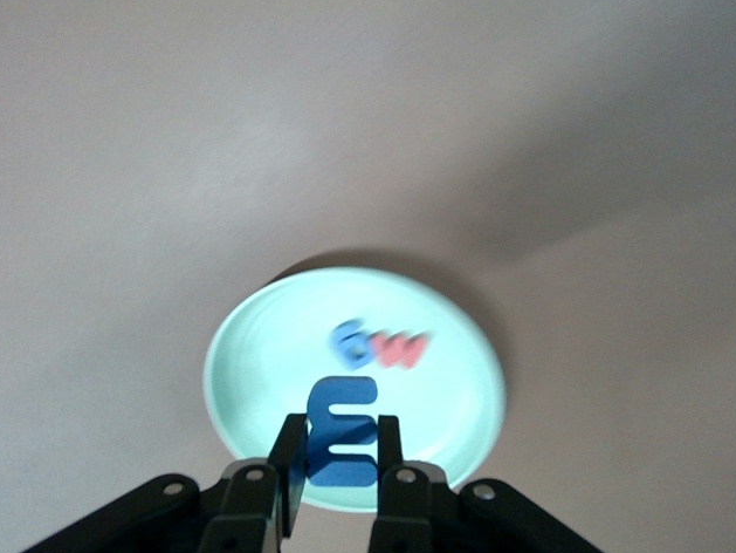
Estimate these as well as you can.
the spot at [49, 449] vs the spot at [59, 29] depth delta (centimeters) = 13
